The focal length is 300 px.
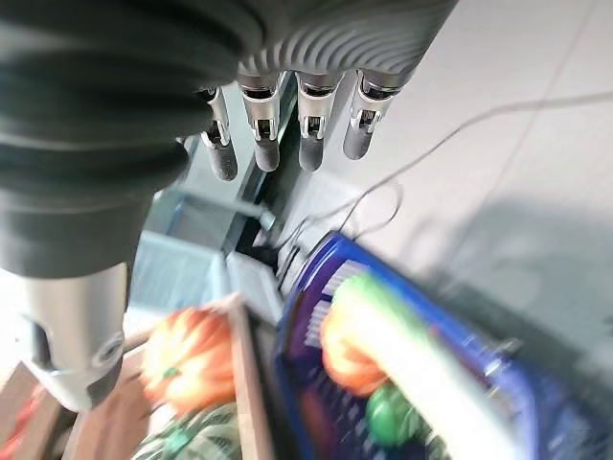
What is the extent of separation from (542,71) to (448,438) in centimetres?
80.8

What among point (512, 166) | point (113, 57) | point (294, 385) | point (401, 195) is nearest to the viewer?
point (113, 57)

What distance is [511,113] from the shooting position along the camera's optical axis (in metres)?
0.738

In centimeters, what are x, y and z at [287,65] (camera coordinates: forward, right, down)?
(8.1, -0.1, -4.7)

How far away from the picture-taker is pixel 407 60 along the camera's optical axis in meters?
0.088

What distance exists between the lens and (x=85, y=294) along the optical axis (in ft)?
0.210

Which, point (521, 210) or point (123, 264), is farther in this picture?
point (521, 210)

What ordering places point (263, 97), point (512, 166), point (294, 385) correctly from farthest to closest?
point (512, 166)
point (294, 385)
point (263, 97)

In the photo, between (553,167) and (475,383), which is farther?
(553,167)

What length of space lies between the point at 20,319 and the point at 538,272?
759 millimetres

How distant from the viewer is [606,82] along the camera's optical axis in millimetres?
574

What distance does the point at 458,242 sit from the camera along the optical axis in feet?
2.520

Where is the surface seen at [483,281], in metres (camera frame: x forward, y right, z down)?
(0.687, 0.432, 0.086)

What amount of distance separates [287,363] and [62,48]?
2.145 ft

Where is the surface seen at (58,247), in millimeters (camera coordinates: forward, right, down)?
(56, -42, 1)

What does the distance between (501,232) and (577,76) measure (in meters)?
0.351

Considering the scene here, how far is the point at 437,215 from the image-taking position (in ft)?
2.791

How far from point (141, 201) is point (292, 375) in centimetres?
61.4

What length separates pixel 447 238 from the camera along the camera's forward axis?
2.625ft

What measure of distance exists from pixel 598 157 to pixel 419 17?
737mm

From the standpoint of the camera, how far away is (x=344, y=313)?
19.00 inches

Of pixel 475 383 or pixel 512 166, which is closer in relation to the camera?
pixel 475 383

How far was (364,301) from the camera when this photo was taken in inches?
18.02
